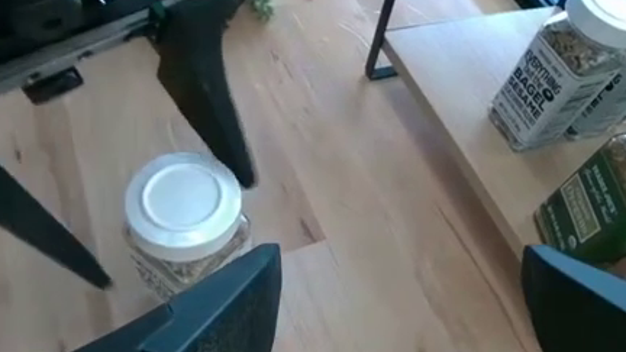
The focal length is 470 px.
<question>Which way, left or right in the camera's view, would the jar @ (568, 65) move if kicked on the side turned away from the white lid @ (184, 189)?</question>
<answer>left</answer>
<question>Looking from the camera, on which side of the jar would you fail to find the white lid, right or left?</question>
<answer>right</answer>
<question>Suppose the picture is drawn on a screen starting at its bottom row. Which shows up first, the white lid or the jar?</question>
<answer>the white lid</answer>
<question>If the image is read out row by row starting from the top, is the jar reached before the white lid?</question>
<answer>yes</answer>
